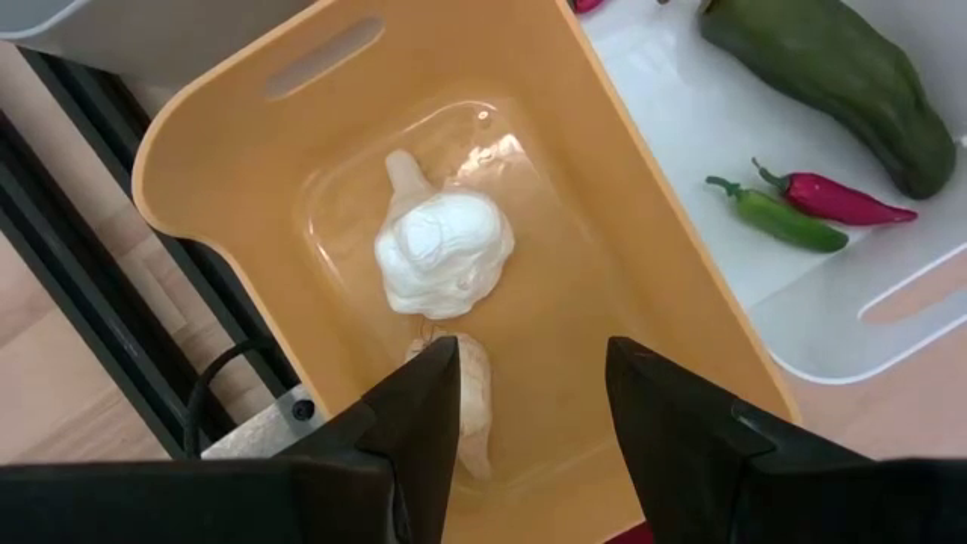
### Relative to the gripper, is the green cucumber near (839,61) on the left? Return a boolean.
False

### In the direction the gripper is pointing, how far off is the green cucumber near (839,61)?
103 mm

